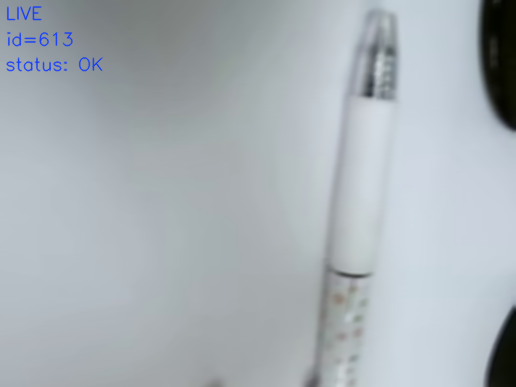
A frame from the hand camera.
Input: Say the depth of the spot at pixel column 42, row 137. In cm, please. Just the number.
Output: 8.5
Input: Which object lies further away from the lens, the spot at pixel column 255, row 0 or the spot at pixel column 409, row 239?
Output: spot at pixel column 409, row 239
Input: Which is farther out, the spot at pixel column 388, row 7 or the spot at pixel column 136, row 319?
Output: spot at pixel column 388, row 7
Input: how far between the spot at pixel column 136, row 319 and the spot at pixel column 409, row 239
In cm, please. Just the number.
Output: 8.0
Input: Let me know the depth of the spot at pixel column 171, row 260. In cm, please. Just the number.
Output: 10.3
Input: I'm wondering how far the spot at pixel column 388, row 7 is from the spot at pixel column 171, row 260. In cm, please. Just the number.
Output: 6.9
